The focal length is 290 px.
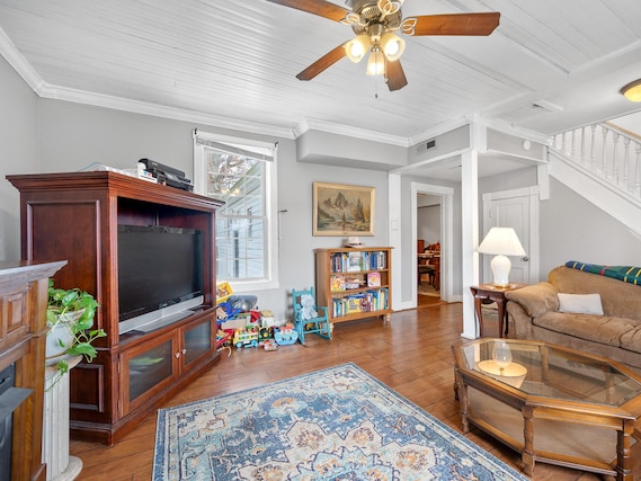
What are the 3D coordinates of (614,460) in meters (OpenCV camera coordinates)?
(1.48, 1.11, 1.42)

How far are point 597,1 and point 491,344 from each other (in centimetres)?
232

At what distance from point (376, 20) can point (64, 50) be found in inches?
92.1

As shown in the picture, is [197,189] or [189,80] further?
[197,189]

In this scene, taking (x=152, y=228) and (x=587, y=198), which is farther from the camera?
(x=587, y=198)

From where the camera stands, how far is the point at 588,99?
2.92 meters

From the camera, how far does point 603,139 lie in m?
3.62

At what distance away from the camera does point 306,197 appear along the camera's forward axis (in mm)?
3893

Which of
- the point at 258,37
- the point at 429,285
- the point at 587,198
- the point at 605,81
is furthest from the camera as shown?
the point at 429,285

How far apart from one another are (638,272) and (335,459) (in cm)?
323

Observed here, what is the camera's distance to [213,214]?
2.74m

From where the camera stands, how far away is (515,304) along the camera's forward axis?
9.23 feet

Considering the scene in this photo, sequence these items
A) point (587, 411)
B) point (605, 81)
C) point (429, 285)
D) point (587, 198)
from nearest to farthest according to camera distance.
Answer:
point (587, 411) < point (605, 81) < point (587, 198) < point (429, 285)

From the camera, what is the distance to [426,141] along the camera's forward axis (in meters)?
3.88

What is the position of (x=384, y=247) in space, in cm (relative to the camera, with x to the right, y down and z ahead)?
(91, 9, 404)

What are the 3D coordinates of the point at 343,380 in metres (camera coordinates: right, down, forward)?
(0.19, 1.14, 2.36)

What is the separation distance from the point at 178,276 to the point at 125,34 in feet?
5.86

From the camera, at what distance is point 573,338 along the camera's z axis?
2.43m

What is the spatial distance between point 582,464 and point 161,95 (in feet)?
13.3

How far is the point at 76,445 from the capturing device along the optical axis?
5.58 ft

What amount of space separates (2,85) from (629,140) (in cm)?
613

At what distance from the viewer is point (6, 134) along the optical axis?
2.23 meters

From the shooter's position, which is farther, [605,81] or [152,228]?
[605,81]
